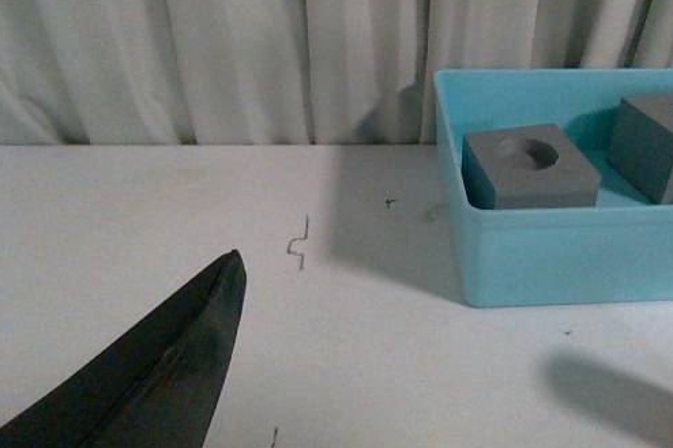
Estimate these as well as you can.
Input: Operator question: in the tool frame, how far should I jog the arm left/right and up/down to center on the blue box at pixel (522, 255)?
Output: The in-plane displacement from the gripper axis to the blue box at pixel (522, 255) amounts to 7.5 cm to the right and 19.4 cm down.
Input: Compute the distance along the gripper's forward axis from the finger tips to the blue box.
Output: Approx. 22.0 cm.
